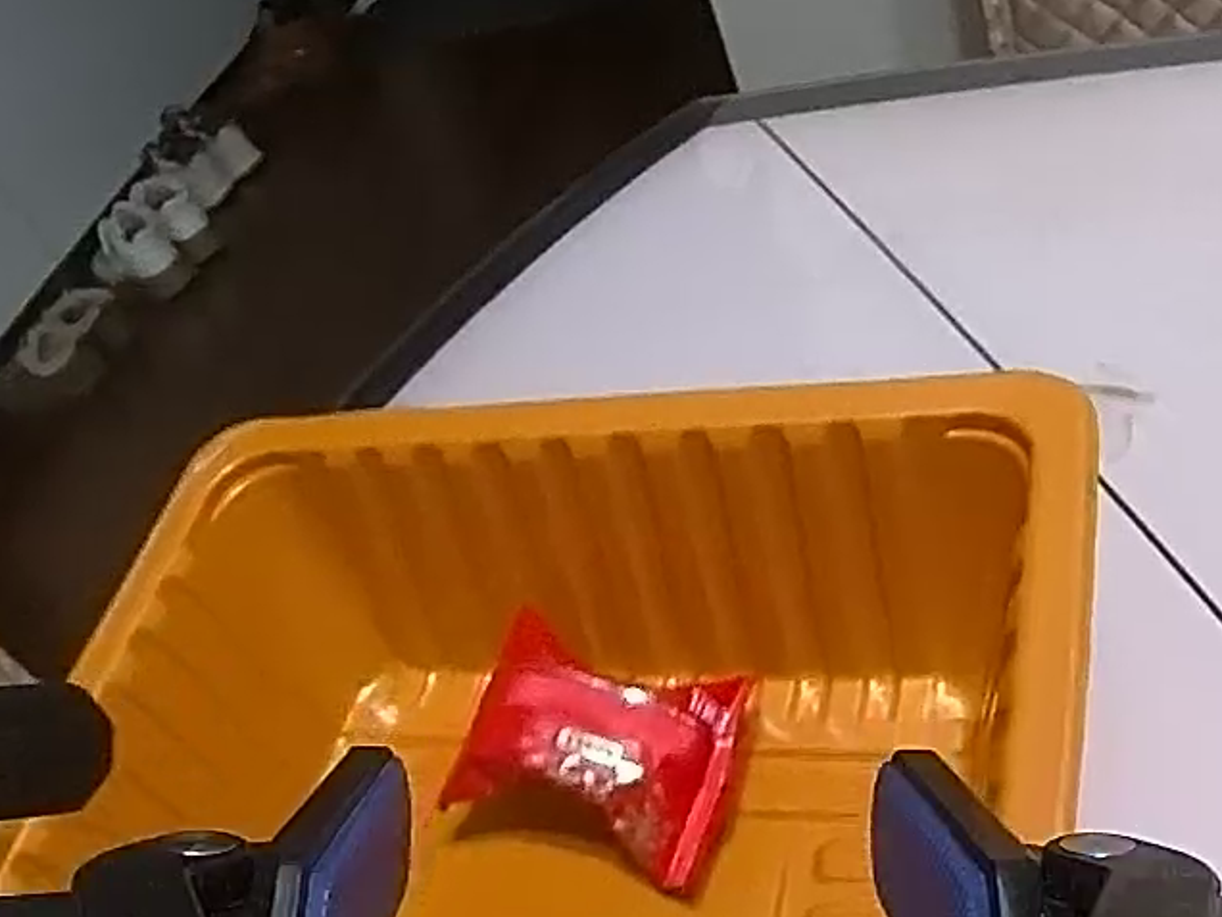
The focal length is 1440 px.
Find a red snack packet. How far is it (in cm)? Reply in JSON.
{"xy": [648, 758], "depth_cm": 29.8}
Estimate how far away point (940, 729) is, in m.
0.307
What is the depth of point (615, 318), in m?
0.468
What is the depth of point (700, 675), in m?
0.336
